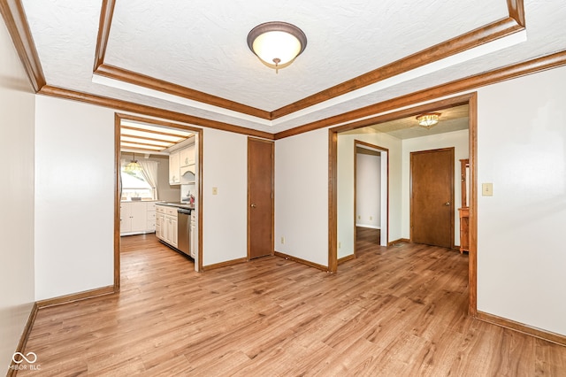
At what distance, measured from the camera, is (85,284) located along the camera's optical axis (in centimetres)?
270

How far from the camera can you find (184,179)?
6094mm

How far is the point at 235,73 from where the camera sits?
8.21ft

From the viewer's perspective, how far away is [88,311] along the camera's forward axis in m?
2.40

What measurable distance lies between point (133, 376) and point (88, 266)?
68.9 inches

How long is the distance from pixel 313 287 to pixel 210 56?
2921 mm

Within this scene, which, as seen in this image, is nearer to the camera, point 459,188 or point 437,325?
point 437,325

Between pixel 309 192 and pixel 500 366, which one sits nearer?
pixel 500 366

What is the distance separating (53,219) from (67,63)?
5.34 ft

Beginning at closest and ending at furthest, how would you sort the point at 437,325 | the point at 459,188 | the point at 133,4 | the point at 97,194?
the point at 133,4 < the point at 437,325 < the point at 97,194 < the point at 459,188

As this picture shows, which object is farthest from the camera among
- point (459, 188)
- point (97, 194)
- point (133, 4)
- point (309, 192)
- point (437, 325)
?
point (459, 188)

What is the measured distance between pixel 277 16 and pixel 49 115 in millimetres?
2654

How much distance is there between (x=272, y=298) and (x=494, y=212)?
2.46m

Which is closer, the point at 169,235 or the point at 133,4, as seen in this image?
the point at 133,4

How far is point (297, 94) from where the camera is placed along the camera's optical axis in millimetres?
3092

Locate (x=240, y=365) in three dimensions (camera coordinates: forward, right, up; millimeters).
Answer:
(1697, -314, -1292)

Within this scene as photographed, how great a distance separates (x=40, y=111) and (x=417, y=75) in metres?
3.91

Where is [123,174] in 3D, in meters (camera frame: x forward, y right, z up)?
(7.04, -4.85, 0.42)

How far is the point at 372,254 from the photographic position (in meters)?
4.65

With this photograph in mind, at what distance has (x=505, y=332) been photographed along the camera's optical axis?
209cm

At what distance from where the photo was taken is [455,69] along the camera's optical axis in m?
2.12

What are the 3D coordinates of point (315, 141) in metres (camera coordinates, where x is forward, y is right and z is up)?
(3.90, 0.54, 0.80)

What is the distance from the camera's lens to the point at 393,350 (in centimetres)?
185
